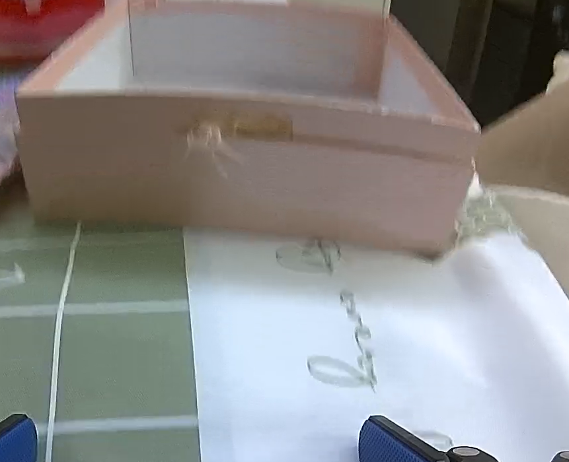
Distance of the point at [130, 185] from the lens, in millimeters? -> The camera is 207 mm from the point at [130, 185].
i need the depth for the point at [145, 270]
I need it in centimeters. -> The point at [145, 270] sits about 19.7 cm away.
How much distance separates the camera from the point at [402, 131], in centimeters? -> It's about 19.4 cm away.
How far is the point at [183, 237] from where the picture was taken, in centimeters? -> Somewhere near 21.7 cm.
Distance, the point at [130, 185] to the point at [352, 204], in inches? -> About 3.8 in.
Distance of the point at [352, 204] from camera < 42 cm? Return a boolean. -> true
